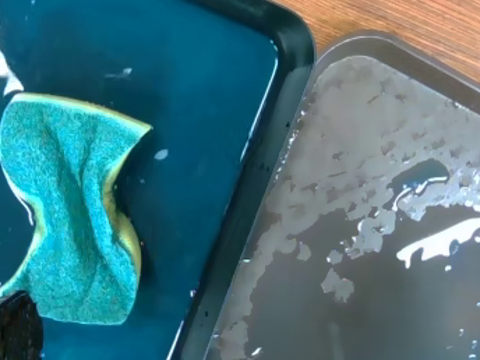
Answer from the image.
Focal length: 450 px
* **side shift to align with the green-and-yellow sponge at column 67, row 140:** 9.6 centimetres left
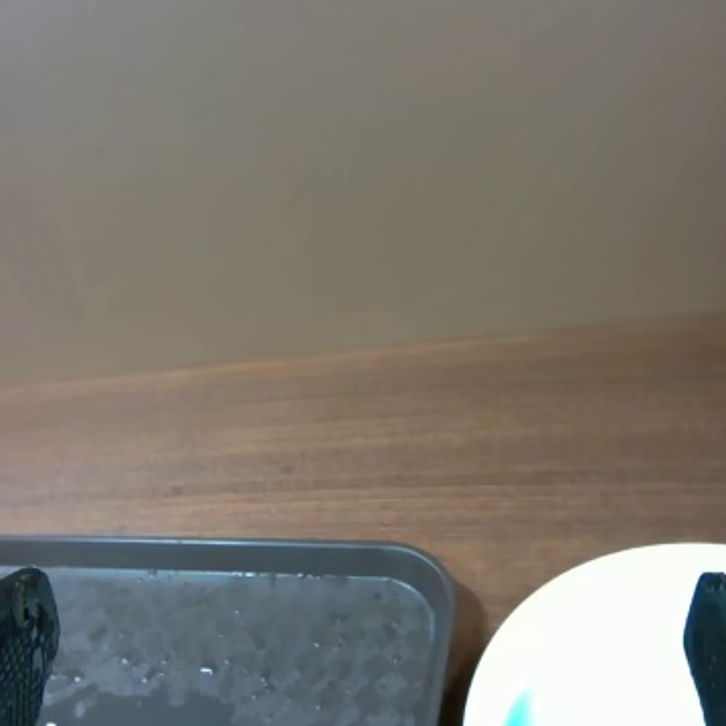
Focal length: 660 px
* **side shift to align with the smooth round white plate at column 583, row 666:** 8.9 centimetres right
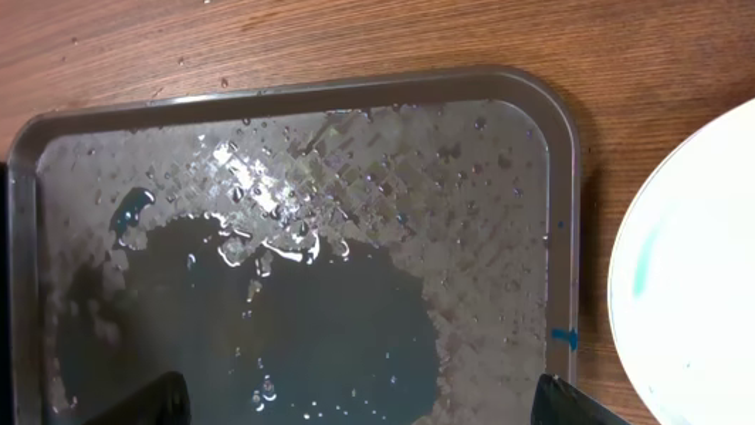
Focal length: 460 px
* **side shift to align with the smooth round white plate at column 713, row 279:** 16.4 centimetres right
